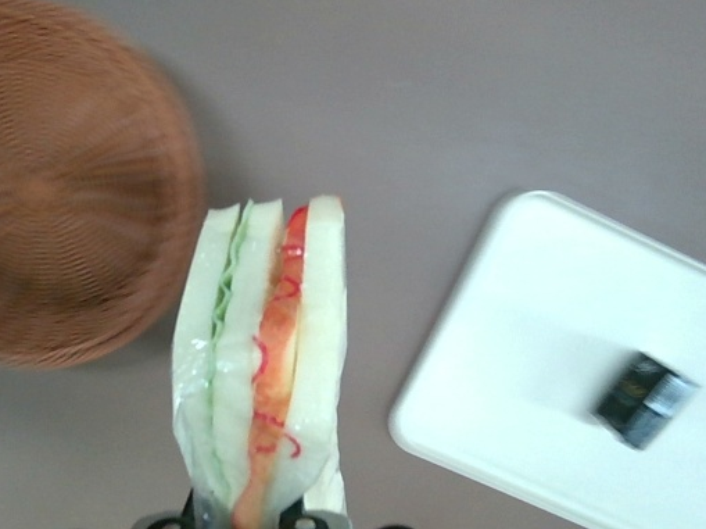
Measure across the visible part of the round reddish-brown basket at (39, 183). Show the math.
True span ≈ 28.9 cm
Edge pixels: (40, 0), (40, 367)
Span in pixels = 367 − 0 = 367 px
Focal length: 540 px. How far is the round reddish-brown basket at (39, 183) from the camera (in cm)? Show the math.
Distance = focal length × true span / span in pixels = 540 × 28.9 / 367 = 42.5 cm
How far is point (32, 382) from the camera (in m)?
0.513
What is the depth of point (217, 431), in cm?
12.3
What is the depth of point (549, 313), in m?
0.477
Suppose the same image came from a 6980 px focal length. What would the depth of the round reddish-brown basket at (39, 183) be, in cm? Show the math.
Distance = focal length × true span / span in pixels = 6980 × 28.9 / 367 = 549.7 cm
